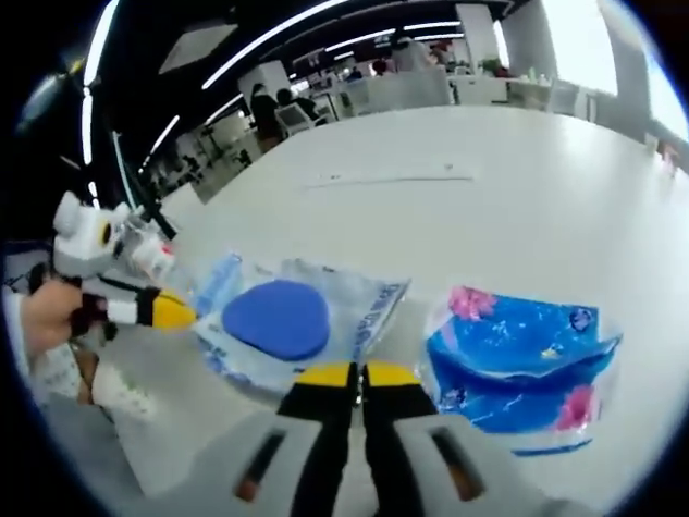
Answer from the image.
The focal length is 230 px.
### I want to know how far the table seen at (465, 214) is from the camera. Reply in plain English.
Looking through the camera, the table seen at (465, 214) is about 218 millimeters away.

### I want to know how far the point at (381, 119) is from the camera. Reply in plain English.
Looking through the camera, the point at (381, 119) is about 660 millimeters away.

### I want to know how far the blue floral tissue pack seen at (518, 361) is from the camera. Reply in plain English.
Looking through the camera, the blue floral tissue pack seen at (518, 361) is about 86 millimeters away.

